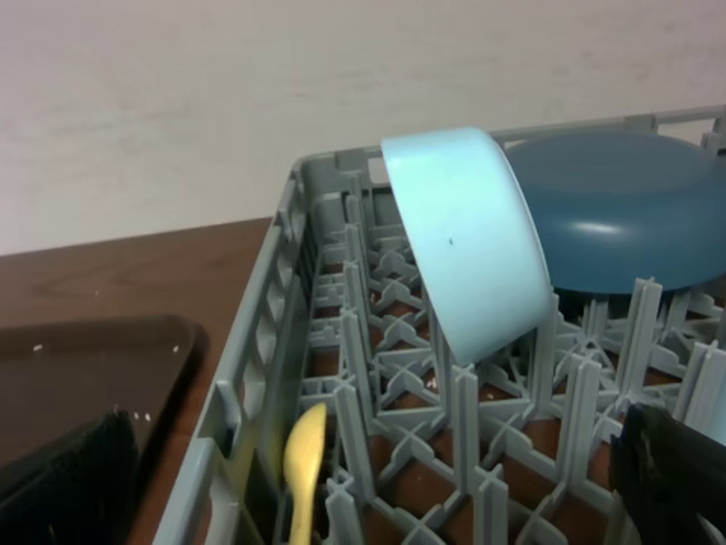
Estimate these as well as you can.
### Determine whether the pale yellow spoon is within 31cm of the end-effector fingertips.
yep

